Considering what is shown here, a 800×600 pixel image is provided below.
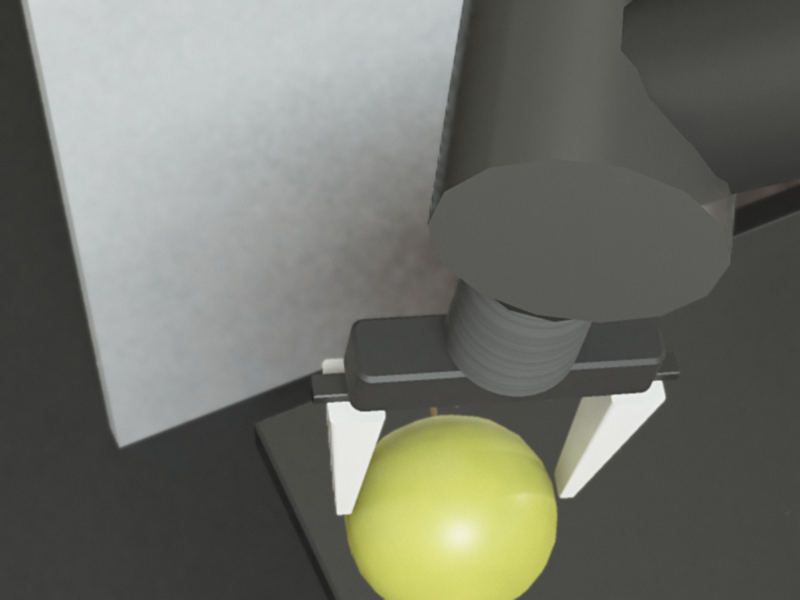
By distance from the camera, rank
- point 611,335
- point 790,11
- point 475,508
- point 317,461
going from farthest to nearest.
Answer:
1. point 317,461
2. point 475,508
3. point 611,335
4. point 790,11

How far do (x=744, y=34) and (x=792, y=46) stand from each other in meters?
0.015

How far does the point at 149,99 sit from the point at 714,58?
3.089ft

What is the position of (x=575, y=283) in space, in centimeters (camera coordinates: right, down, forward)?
(5.2, -0.5, 74.4)

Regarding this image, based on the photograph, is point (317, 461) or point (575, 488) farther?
point (317, 461)

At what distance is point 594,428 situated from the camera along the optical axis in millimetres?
932

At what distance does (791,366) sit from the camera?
4.308 ft

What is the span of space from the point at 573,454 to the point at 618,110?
0.949ft

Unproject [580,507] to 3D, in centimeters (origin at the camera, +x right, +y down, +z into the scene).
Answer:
(9.1, 10.5, 127.2)

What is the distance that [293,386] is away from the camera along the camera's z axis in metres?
1.990

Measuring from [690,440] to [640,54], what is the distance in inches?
23.98

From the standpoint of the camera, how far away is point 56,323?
6.621 feet

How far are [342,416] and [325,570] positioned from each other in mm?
380

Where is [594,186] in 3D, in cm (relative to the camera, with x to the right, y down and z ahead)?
(5.4, -3.1, 69.8)

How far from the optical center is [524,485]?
0.966 m

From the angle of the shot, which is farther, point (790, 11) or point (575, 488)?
point (575, 488)

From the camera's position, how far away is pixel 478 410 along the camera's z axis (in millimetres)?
1299

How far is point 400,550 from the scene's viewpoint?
958mm

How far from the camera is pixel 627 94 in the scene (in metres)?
0.700

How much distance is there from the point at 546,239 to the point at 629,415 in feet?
0.667

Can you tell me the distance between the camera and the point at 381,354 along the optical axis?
86.5 centimetres

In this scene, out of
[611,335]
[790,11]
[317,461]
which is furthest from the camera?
[317,461]
